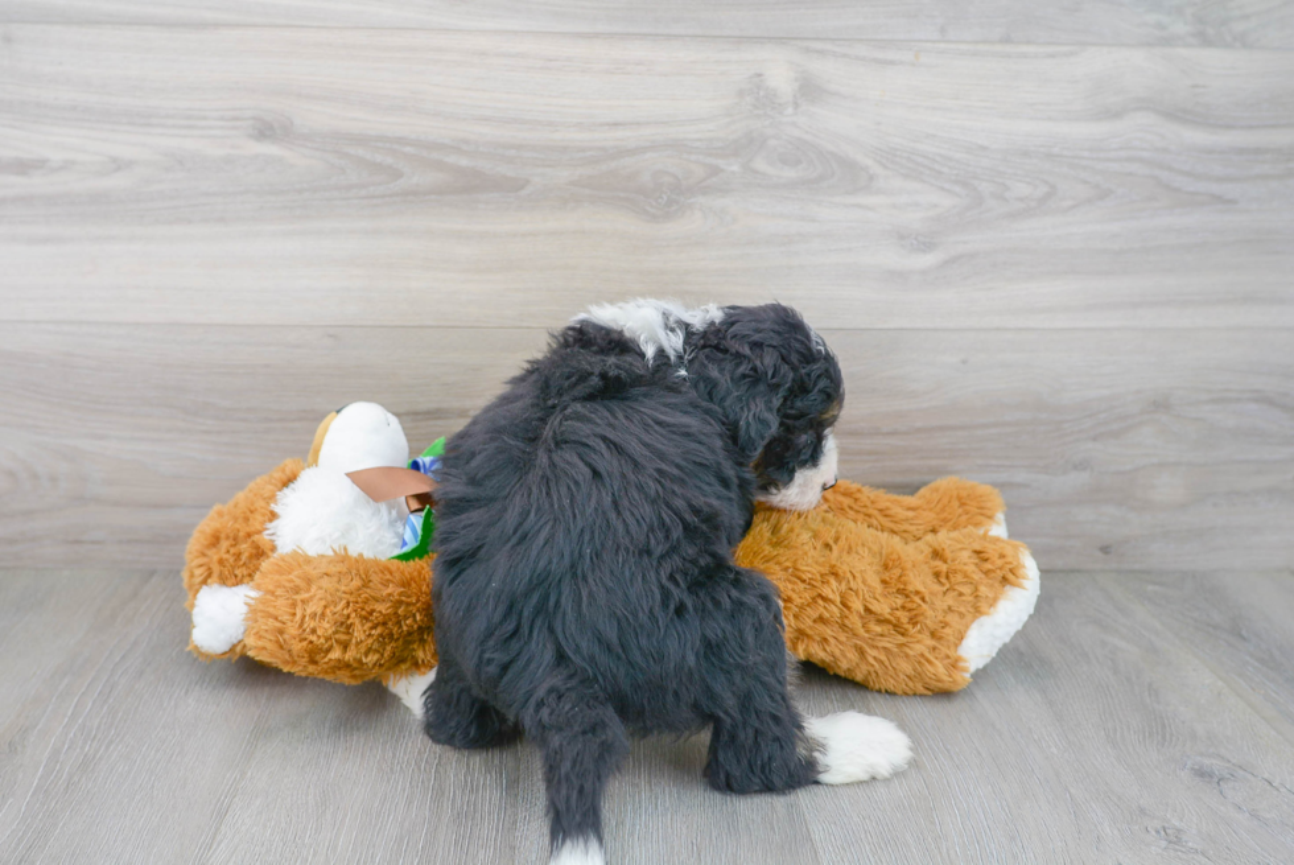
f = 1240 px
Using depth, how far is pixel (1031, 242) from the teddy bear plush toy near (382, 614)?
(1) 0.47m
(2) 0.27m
(1)
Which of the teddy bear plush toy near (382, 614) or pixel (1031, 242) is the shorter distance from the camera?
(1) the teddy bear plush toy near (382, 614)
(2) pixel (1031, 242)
(1)
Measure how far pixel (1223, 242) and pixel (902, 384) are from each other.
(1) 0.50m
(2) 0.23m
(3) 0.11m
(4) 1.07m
(2)
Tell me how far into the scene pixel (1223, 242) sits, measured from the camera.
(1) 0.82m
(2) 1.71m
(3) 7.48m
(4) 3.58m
(1)
